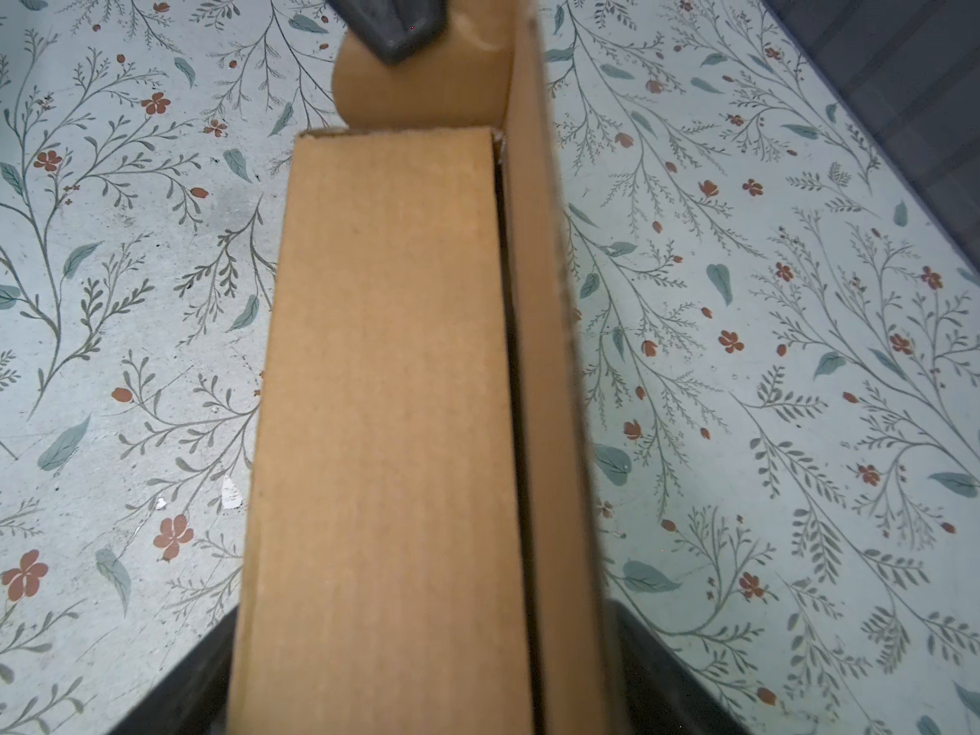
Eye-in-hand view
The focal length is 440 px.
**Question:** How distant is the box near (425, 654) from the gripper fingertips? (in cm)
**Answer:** Estimated at 3.0 centimetres.

